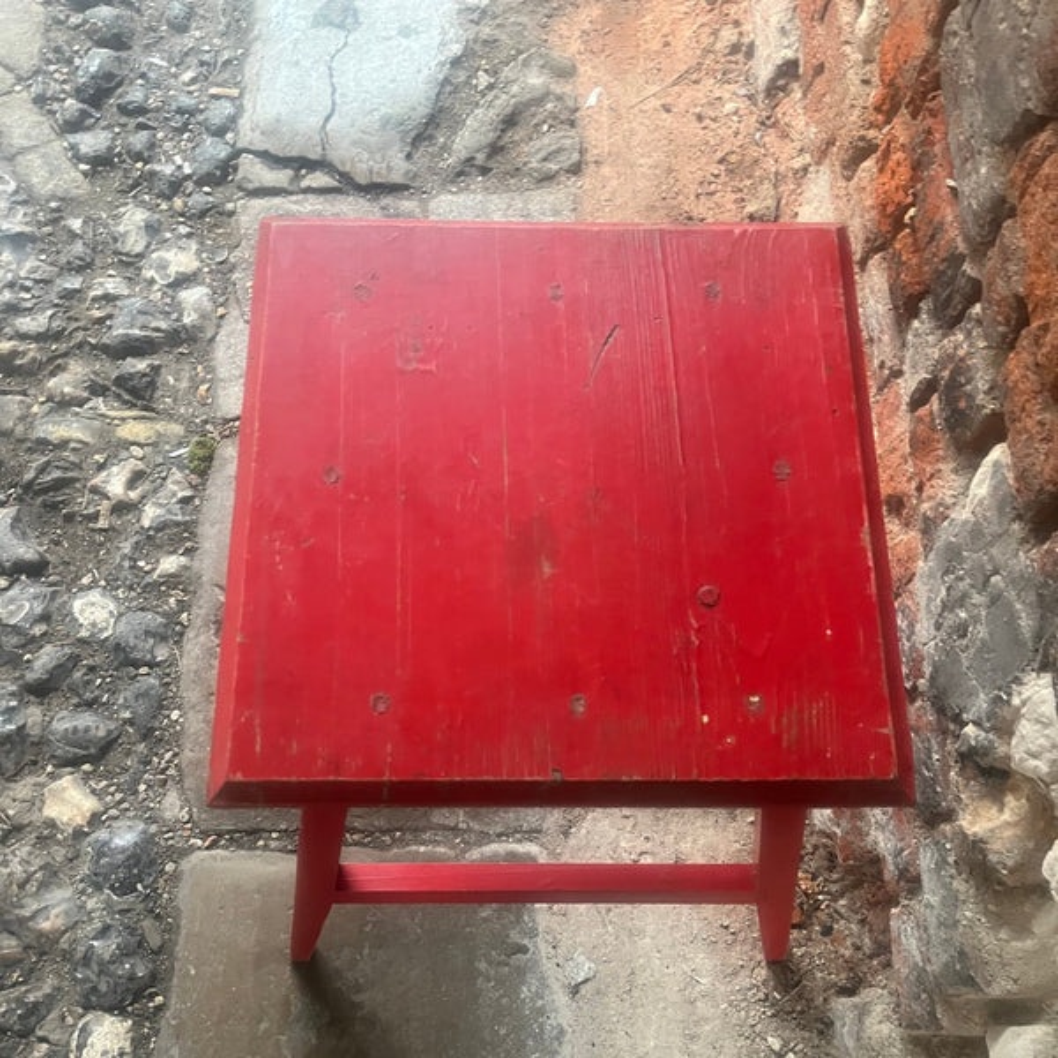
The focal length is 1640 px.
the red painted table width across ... 376 millimeters
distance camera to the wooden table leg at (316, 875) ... 1098 millimeters
